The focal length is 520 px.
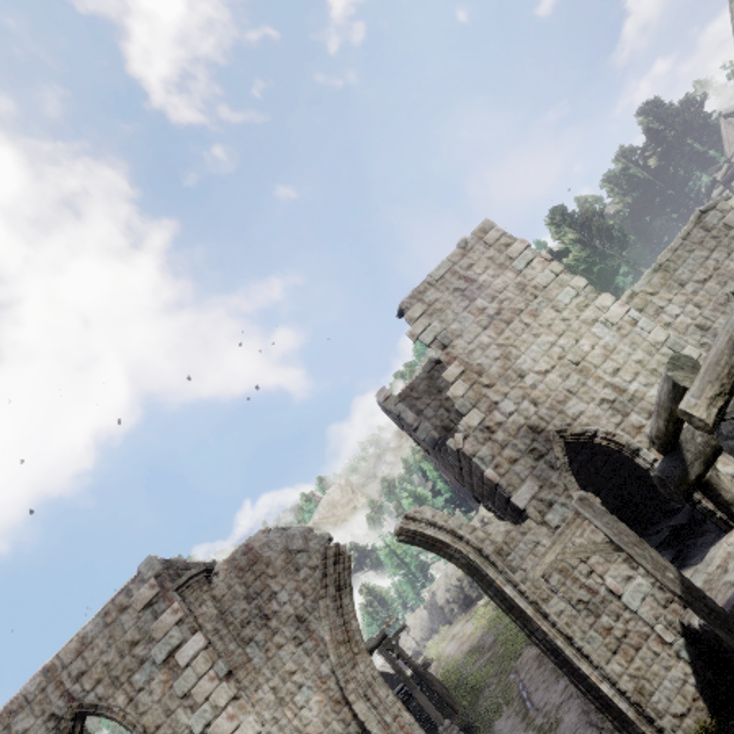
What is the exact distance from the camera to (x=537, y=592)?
12.1m

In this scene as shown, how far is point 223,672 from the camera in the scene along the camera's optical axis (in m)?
12.4

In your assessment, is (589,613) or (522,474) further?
(522,474)

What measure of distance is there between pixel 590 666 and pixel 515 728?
9.46 m

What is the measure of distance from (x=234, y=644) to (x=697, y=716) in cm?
966

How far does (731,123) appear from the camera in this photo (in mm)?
44613

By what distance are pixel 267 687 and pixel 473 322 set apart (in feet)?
32.7

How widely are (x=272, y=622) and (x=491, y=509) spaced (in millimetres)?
7967

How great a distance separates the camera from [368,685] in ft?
39.7

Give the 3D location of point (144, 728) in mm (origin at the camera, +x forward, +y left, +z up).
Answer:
(12422, 4700, -7601)

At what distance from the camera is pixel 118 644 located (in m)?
13.2

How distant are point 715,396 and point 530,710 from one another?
1719 cm

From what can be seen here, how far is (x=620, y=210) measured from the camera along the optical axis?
243 feet

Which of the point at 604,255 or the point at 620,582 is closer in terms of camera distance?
the point at 620,582

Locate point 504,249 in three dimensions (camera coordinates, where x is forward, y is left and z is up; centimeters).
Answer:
(1535, -420, 362)

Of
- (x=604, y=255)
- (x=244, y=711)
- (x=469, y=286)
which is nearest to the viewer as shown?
(x=244, y=711)

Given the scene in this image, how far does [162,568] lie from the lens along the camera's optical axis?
13.6m

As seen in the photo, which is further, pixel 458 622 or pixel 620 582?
pixel 458 622

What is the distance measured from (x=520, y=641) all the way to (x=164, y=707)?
17601 mm

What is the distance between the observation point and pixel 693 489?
771 centimetres

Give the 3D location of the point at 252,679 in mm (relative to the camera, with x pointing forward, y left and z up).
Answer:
(12508, 2456, -6734)

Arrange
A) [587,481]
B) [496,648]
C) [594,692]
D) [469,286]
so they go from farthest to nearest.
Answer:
[496,648]
[587,481]
[469,286]
[594,692]

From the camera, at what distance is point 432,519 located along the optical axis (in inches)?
506
